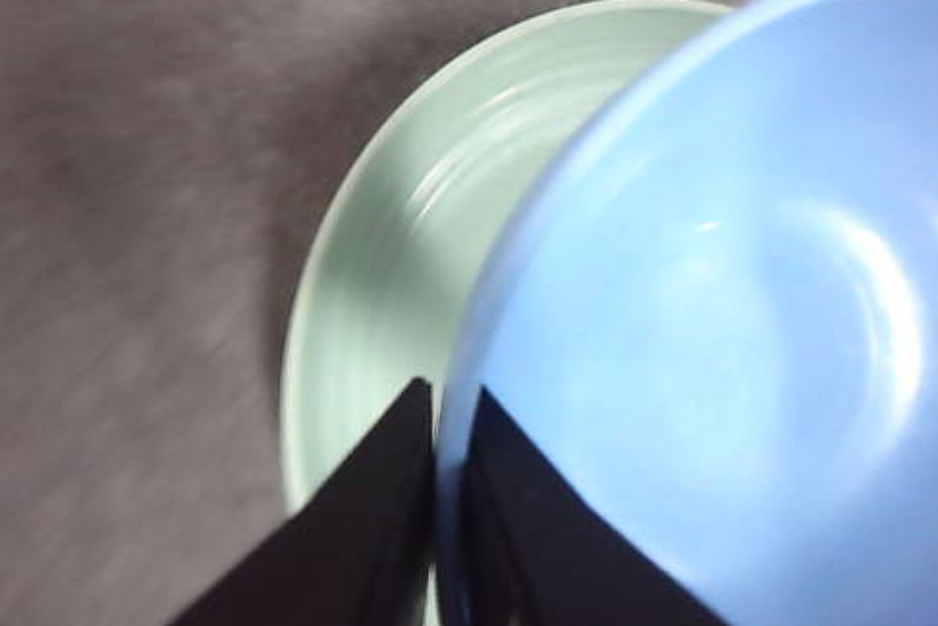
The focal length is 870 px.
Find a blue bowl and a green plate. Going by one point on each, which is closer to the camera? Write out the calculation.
Blue bowl: at (761, 315), depth ≈ 15.4 cm
Green plate: at (425, 199), depth ≈ 22.5 cm
Depths: 15.4 < 22.5
Closer: blue bowl
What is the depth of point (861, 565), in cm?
15.3
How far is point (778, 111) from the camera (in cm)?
13.6
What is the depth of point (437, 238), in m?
0.228
